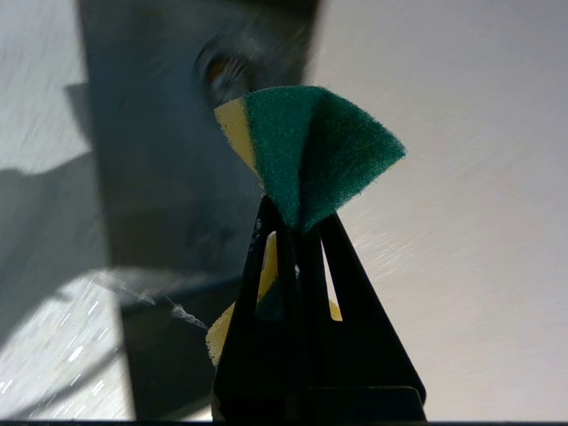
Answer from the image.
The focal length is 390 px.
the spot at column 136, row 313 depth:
24.1 cm
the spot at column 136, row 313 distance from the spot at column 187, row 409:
8.0 cm
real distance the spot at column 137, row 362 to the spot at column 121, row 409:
3.0 cm
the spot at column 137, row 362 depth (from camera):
24.1 cm
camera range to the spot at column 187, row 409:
26.3 cm
